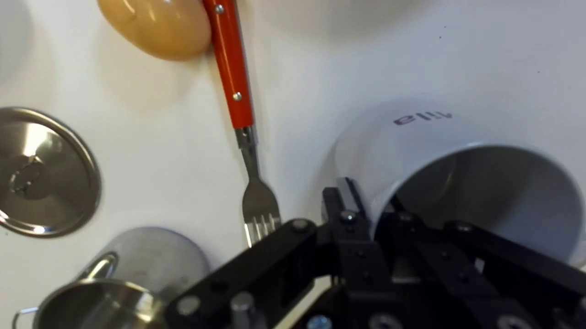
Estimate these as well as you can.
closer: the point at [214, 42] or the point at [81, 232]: the point at [214, 42]
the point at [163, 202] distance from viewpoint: 24.8 cm
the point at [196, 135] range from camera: 23.1 cm
